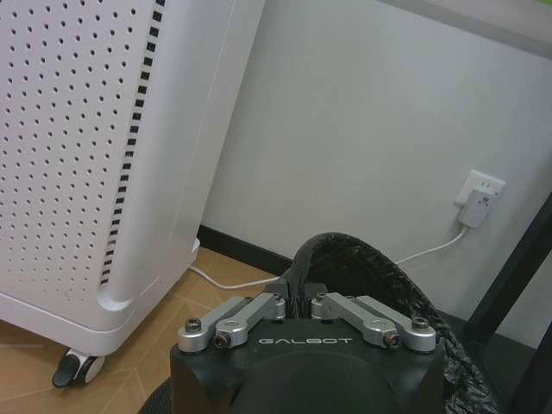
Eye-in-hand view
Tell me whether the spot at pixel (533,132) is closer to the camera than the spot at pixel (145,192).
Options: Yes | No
No
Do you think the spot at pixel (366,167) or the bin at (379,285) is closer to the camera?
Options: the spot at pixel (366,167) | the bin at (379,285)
the bin at (379,285)
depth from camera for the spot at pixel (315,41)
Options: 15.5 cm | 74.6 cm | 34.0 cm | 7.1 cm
74.6 cm
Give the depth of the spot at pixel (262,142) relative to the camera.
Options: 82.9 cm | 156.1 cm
82.9 cm
